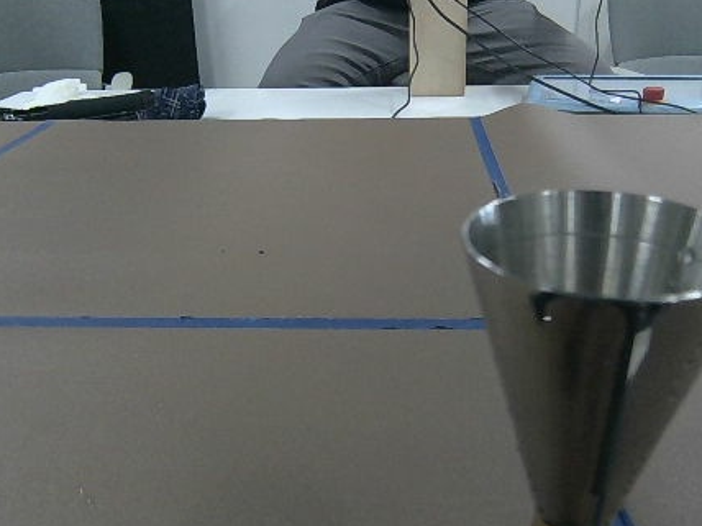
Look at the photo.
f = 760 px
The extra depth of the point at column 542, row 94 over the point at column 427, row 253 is 72.7cm.
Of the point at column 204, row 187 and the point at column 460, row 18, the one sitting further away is the point at column 460, row 18.
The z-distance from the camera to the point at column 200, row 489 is 24.9cm.
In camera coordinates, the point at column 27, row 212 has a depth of 50.7cm.
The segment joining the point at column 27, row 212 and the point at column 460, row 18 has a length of 91.4cm.
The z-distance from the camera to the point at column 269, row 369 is 31.6cm.
